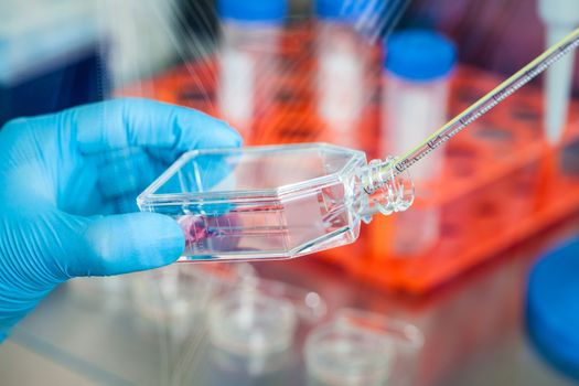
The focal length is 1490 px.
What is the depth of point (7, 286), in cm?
55.1
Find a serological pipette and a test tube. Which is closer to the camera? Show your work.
Serological pipette: at (474, 111), depth ≈ 51.3 cm
Test tube: at (417, 120), depth ≈ 69.5 cm
Comparison: 51.3 < 69.5
Answer: serological pipette
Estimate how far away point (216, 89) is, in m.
0.739
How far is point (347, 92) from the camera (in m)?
0.753
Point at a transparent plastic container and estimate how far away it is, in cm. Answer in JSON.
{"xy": [274, 199], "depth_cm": 51.5}
